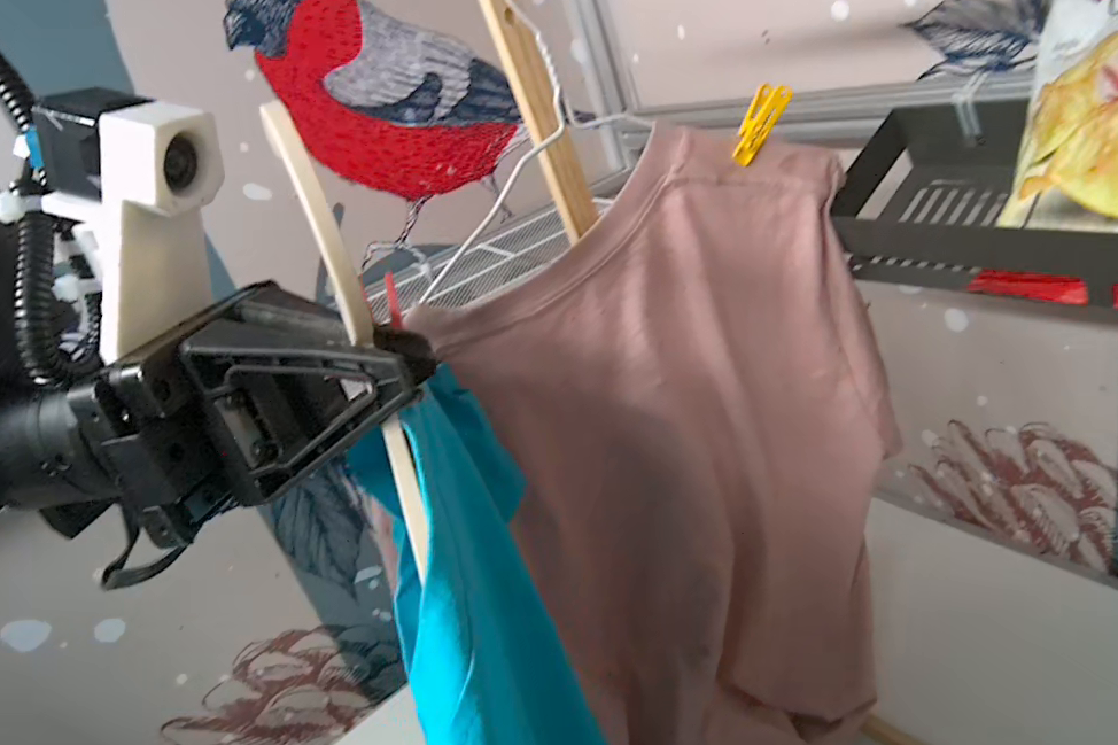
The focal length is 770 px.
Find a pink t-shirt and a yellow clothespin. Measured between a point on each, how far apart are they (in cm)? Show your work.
Pink t-shirt: at (675, 374), depth ≈ 55.3 cm
Yellow clothespin: at (752, 136), depth ≈ 53.1 cm
Gap across the image ≈ 16.1 cm
Depth gap = 55.3 − 53.1 = 2.2 cm
Straight-line distance = √(gap across the image² + depth gap²) = √(16.1² + 2.2²) = 16.2 cm
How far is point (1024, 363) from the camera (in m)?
0.727
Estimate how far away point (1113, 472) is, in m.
0.701
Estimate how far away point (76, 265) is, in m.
0.293
